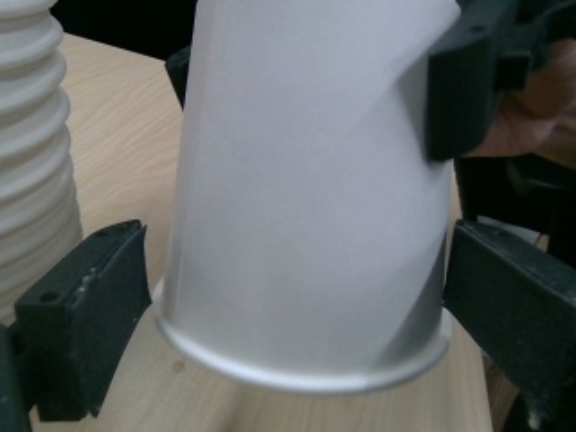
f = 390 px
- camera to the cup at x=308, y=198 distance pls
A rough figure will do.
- 0.08m
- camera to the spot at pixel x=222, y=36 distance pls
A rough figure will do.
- 0.08m
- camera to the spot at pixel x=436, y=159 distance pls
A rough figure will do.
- 0.08m
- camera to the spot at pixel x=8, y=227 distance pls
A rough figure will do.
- 0.11m
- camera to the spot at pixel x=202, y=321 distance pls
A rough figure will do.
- 0.09m
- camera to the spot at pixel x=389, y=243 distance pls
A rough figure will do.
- 0.09m
